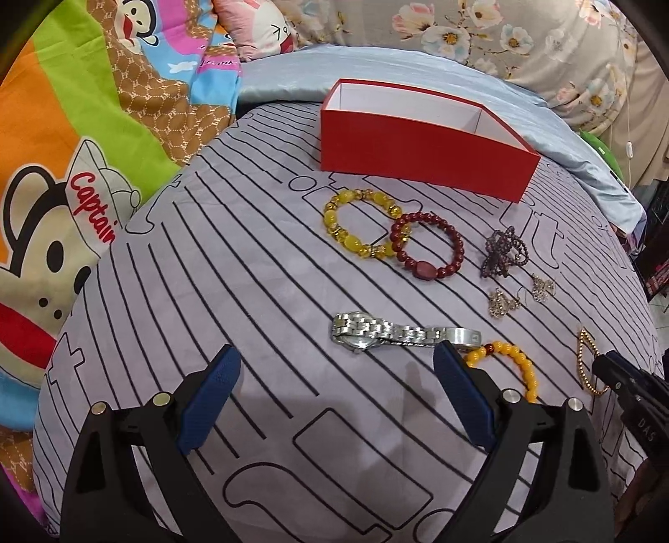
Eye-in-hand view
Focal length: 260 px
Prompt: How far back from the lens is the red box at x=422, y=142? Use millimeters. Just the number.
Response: 201

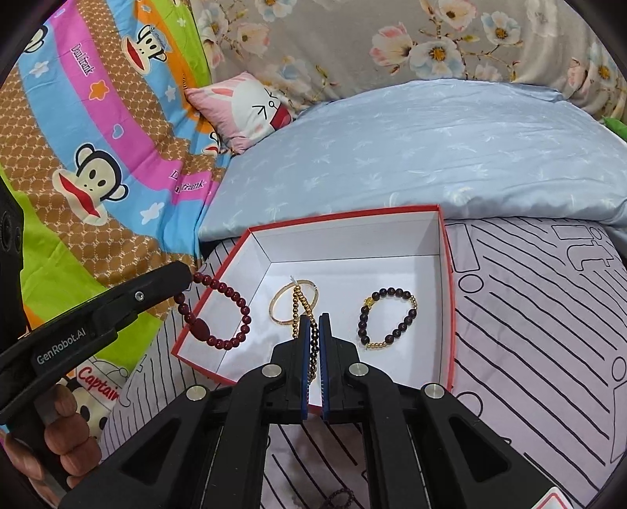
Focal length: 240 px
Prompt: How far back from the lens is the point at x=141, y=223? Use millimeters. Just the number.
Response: 426

